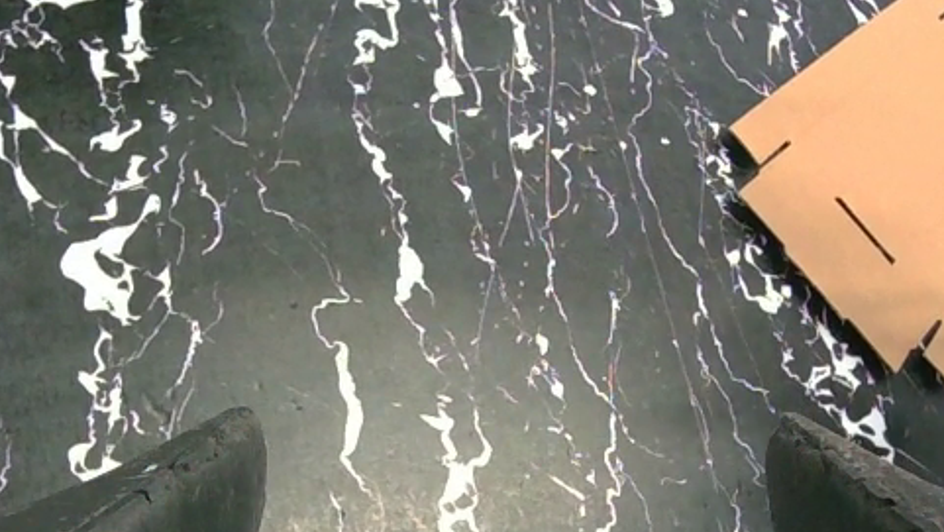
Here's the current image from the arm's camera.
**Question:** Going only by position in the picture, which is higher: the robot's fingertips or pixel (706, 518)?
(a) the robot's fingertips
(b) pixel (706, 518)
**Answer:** a

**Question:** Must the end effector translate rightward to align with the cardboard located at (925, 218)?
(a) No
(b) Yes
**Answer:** b

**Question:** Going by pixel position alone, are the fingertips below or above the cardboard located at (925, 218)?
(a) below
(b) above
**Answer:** a

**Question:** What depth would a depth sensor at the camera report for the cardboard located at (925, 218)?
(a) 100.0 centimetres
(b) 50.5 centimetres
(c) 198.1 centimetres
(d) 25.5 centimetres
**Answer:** b

